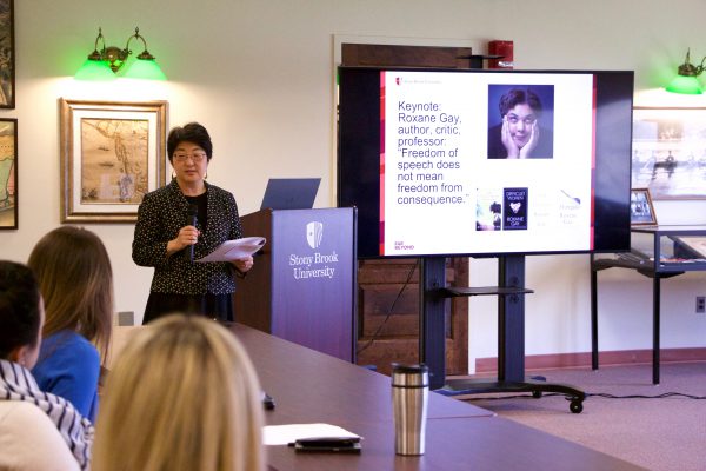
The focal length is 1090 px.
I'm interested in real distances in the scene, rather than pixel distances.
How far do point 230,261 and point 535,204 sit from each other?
2.28 meters

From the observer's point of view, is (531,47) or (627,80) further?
(531,47)

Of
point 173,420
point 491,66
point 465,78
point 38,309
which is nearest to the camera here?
point 173,420

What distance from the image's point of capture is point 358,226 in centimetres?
589

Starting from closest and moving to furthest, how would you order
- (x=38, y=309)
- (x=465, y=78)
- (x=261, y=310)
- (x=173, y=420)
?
(x=173, y=420), (x=38, y=309), (x=261, y=310), (x=465, y=78)

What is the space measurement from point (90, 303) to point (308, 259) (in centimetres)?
260

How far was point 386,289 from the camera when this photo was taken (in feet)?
24.5

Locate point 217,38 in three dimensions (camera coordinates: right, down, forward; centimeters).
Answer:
(-87, -126, 696)

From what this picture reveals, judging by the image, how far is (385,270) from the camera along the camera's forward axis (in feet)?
24.5

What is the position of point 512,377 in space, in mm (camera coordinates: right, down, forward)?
(953, 847, 6504)

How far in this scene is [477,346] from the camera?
25.1 feet

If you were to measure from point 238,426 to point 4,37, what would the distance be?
5.93 meters

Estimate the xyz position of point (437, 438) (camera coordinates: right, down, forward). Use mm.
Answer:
(190, 458, 2457)

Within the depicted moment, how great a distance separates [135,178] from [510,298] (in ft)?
7.93

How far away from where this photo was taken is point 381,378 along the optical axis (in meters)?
3.21

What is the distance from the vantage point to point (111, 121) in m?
6.71

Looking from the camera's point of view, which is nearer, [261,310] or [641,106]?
[261,310]

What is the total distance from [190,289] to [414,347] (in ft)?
10.5

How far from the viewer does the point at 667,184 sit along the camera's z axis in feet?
26.6

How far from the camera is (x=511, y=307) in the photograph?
6430mm

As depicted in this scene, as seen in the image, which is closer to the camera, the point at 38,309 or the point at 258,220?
the point at 38,309

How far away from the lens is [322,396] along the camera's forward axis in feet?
9.62

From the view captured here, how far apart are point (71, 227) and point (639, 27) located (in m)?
6.30
